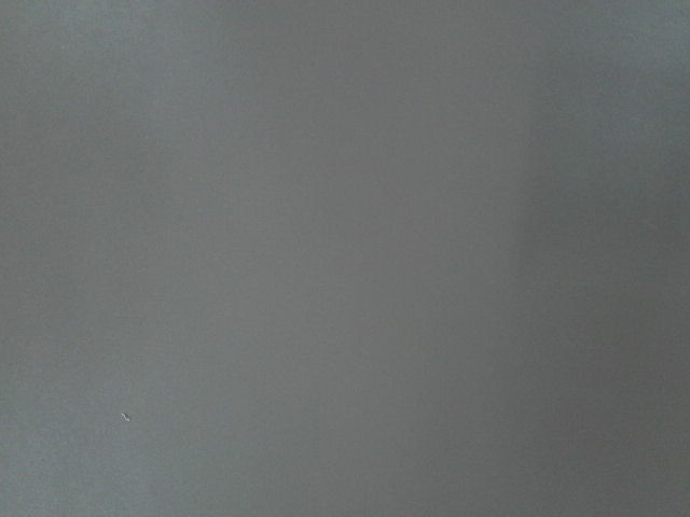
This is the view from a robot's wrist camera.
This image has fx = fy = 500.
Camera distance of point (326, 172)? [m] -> About 0.357 metres
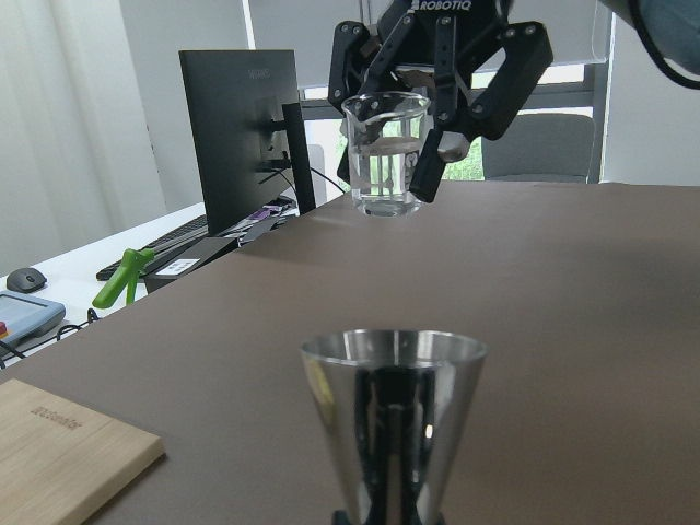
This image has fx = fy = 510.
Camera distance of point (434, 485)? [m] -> About 0.119 metres
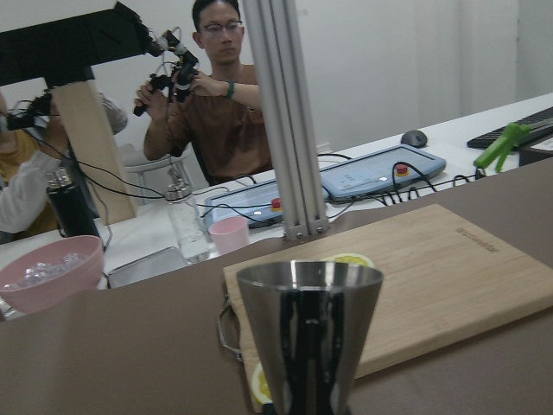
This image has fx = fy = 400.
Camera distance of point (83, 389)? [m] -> About 0.420 metres
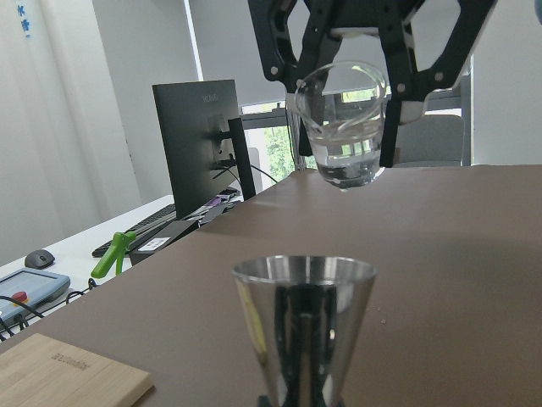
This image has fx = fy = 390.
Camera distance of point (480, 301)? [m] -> About 0.512 metres
